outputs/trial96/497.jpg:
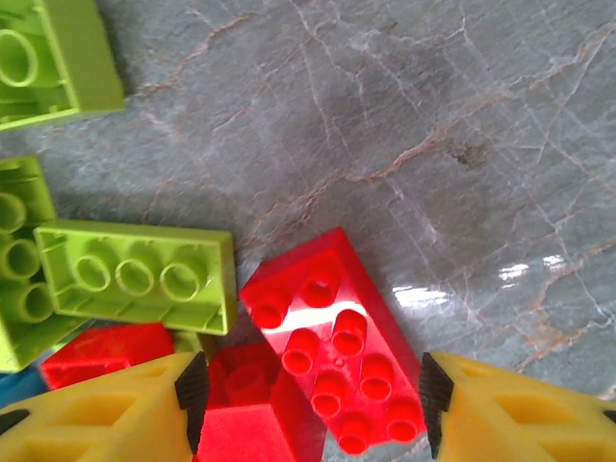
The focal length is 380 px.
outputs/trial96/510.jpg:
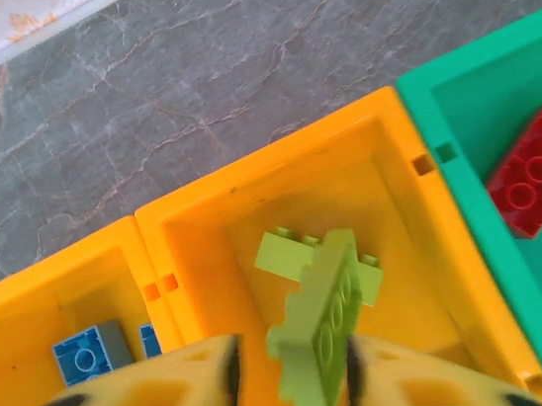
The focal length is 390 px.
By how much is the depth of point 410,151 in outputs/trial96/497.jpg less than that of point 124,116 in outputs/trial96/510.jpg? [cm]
15.9 cm
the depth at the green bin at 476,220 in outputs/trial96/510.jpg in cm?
13.8 cm
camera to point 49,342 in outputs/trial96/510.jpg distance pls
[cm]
23.6 cm
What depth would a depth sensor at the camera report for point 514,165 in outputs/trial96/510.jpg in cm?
18.7 cm
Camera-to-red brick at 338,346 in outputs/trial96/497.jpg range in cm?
10.1 cm
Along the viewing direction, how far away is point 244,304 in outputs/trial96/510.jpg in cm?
21.1 cm
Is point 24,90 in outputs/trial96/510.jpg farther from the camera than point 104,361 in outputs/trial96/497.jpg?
yes
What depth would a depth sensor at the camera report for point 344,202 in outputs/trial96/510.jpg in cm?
22.4 cm
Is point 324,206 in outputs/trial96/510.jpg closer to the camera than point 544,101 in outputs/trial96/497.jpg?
no
